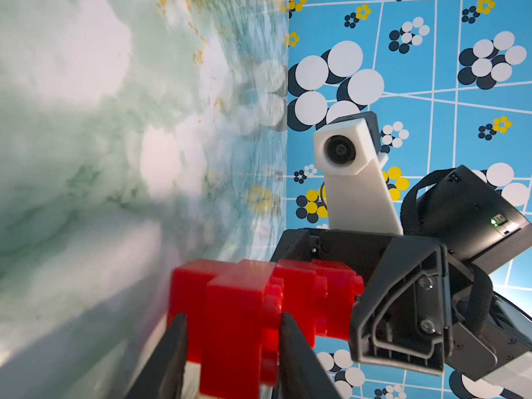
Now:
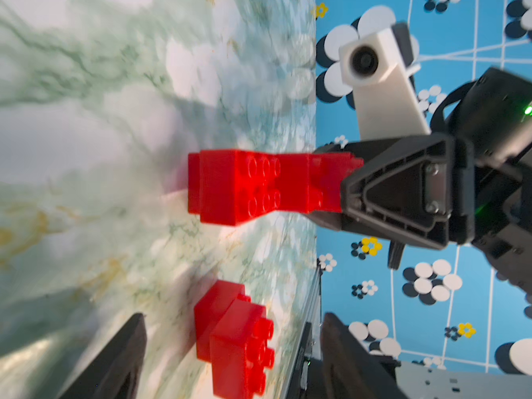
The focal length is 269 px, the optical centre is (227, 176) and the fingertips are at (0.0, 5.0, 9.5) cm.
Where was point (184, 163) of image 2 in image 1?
[165, 287]
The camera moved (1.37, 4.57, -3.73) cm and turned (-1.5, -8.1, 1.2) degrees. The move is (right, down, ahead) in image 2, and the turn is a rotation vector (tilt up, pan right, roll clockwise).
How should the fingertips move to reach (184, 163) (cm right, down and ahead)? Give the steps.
Same point in image 1: (165, 287)
Lens distortion: small
With the camera's turn undone = (165, 287) rotated by (1.5, 8.1, -1.2) degrees = (207, 277)
Disparity in y = 277 - 163 = 114 px
Pixels from centre = 277 - 176 = 101 px
Depth = (focal length * move down - pixels from centre * move ahead) / disparity = (269 * 4.57 - 101 * (-3.73)) / 114 = (1229.33 - (-376.73)) / 114 = 1606.06 / 114 = 14.1 cm
Right of the camera = (x - centre x) * depth / focal length = (184 - 227) * 14.1 / 269 = -2.3 cm
Down from the camera = (y - centre y) * depth / focal length = (163 - 176) * 14.1 / 269 = -0.7 cm
Offset = (right, down, depth) - fingertips = (-2.3, -0.7, 14.1) - (0.0, 5.0, 9.5) = (-2.3, -5.7, 4.6) cm
Between the fingers? no
